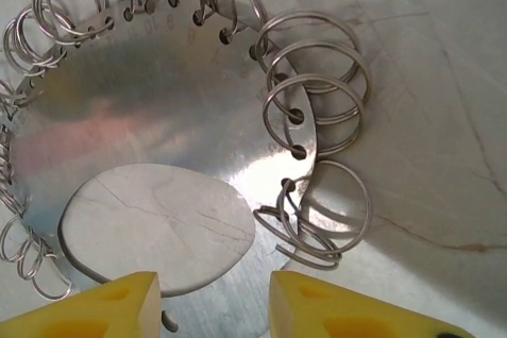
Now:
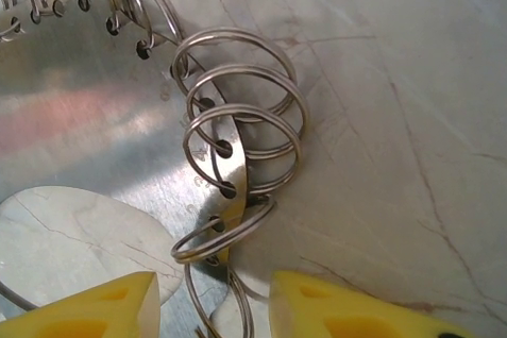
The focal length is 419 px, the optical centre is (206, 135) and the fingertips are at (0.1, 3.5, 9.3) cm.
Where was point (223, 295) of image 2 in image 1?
[292, 250]
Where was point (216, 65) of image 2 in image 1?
[290, 43]
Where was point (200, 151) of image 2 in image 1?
[274, 120]
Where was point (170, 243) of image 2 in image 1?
[242, 209]
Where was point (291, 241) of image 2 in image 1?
[355, 197]
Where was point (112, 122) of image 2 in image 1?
[193, 102]
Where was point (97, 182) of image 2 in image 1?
[175, 157]
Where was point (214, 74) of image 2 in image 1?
[289, 50]
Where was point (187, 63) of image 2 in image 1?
[267, 44]
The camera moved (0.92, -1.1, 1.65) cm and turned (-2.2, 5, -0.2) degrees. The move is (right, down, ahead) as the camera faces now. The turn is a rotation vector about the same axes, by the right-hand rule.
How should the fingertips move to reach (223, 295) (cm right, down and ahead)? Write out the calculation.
Match in image 1: (292, 250)
Lens distortion: small
Corrected for the turn = (292, 250) rotated by (2.2, -5, 0.2) degrees = (253, 232)
Disparity in y = 232 − 295 = -63 px
Pixels from centre = 232 − 135 = 97 px
Depth = (focal length × move down − pixels from centre × move ahead) / disparity = (419 × (-1.1) − 97 × 1.65) / (-63) = (-460.9 − 160.05) / (-63) = -620.95 / (-63) = 9.9 cm
Right of the camera = (x − centre x) × depth / focal length = (223 − 206) × 9.9 / 419 = 0.4 cm
Down from the camera = (y − centre y) × depth / focal length = (295 − 135) × 9.9 / 419 = 3.8 cm
From the fingertips = (right, down, depth) − fingertips = (0.4, 3.8, 9.9) − (0.1, 3.5, 9.3) = (0.3, 0.3, 0.6) cm
Between the fingers? yes
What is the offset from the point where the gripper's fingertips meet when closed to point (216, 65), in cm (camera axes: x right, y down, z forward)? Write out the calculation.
Match in image 1: (290, 43)
Lens distortion: small
Corrected for the turn = (290, 43) rotated by (2.2, -5, 0.2) degrees = (253, 28)
Disparity in x = 253 − 216 = 37 px
Pixels from centre = 253 − 206 = 47 px
Depth = (focal length × move right − pixels from centre × move ahead) / disparity = (419 × 0.92 − 47 × 1.65) / 37 = (385.48 − 77.55) / 37 = 307.93 / 37 = 8.3 cm
Right of the camera = (x − centre x) × depth / focal length = (216 − 206) × 8.3 / 419 = 0.2 cm
Down from the camera = (y − centre y) × depth / focal length = (65 − 135) × 8.3 / 419 = -1.4 cm
From the fingertips = (right, down, depth) − fingertips = (0.2, -1.4, 8.3) − (0.1, 3.5, 9.3) = (0.1, -4.9, -1.0) cm
Between the fingers? no
